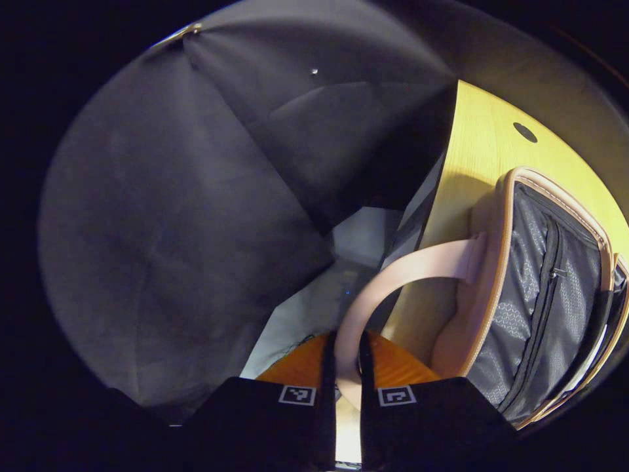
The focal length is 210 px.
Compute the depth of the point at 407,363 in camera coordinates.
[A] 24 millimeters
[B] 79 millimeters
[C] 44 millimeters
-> [B] 79 millimeters
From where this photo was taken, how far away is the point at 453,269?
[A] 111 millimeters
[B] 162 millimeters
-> [A] 111 millimeters
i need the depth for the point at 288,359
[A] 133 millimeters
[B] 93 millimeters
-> [B] 93 millimeters
